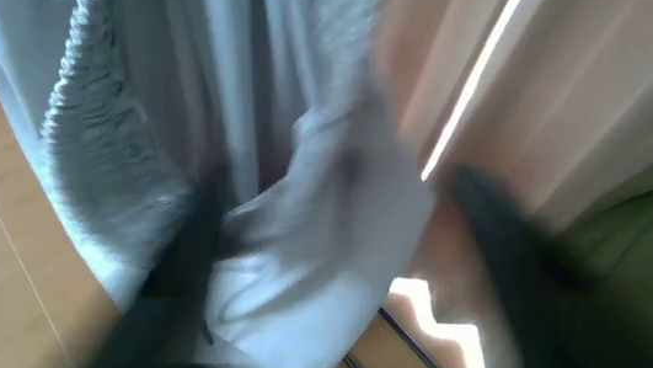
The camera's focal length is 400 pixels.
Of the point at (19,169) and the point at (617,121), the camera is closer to the point at (617,121).
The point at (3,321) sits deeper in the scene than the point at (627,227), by 46.0 cm.
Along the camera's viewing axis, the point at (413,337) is 102.5 cm out.
